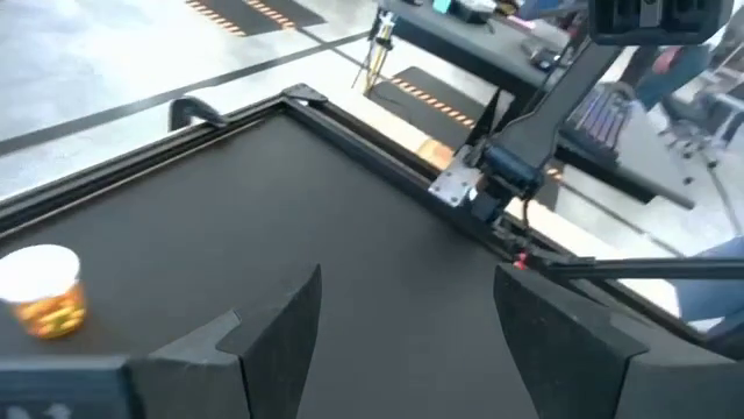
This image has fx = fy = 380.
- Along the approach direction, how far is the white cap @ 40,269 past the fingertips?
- About 13.7 cm.
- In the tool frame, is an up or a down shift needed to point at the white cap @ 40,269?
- Down.
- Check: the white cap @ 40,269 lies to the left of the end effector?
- yes
